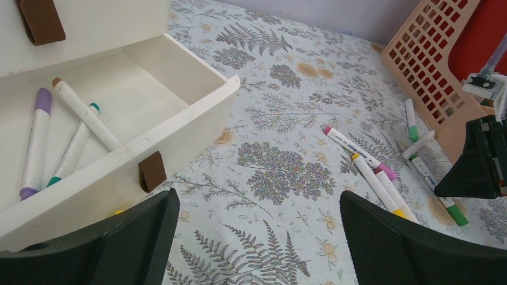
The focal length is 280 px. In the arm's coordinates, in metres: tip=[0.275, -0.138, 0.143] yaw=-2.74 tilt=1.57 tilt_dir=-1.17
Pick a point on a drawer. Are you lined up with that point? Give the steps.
Drawer: at (163, 97)
Spot straight below the gripper: (208, 270)
Offset right in the image ≈ -0.080 m
Offset up in the image ≈ 0.192 m
Image right, in the arm's axes = (cos(yaw), sin(yaw)) = (cos(-2.74), sin(-2.74)) = (-0.920, -0.391)
Image up, in the arm's axes = (-sin(yaw), cos(yaw)) = (0.391, -0.920)
Move = offset right × image right + offset up × image up = -0.080 × (-0.920, -0.391) + 0.192 × (0.391, -0.920) = (0.149, -0.145) m
New position = tip + move = (0.275, -0.138) + (0.149, -0.145) = (0.424, -0.283) m
Length of the move = √(0.149² + (-0.145)²) = 0.208 m
Lined up (within 0.02 m)? 0.208 ≥ 0.02, so no
